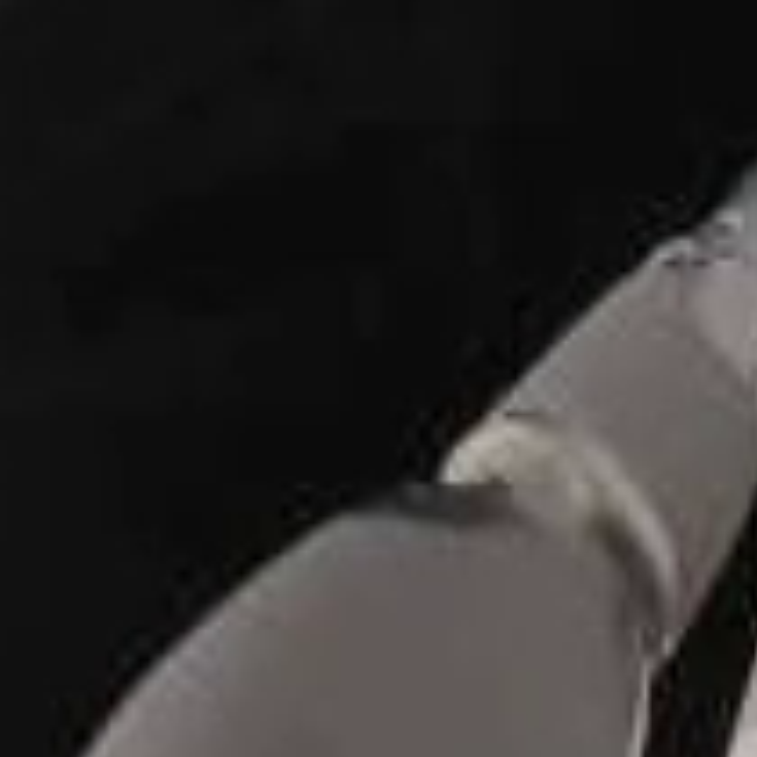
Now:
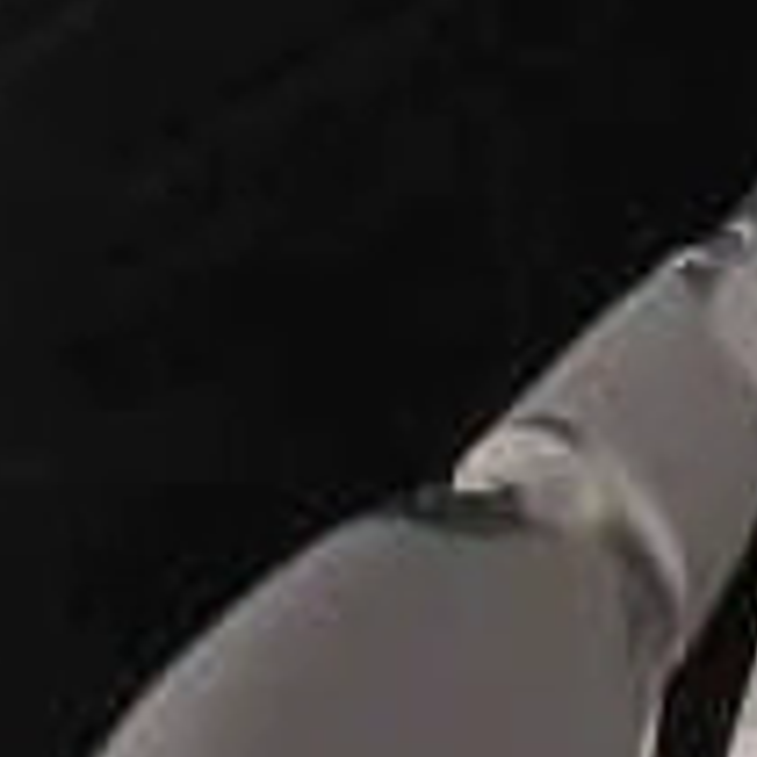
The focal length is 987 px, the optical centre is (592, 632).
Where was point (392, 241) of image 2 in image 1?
[360, 158]
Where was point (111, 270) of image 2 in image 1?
[86, 202]
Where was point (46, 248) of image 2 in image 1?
[21, 186]
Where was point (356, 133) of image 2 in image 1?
[322, 58]
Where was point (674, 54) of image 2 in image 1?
out of view
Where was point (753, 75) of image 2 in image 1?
out of view
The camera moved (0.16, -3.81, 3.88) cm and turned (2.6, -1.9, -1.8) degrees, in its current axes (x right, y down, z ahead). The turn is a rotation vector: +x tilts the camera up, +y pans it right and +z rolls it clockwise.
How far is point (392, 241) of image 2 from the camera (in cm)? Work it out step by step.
Match in image 1: (360, 158)
Lens distortion: too large to triangulate
Depth: about 78.7 cm
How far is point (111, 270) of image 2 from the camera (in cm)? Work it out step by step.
Match in image 1: (86, 202)
Lens distortion: too large to triangulate
Depth: about 88.3 cm
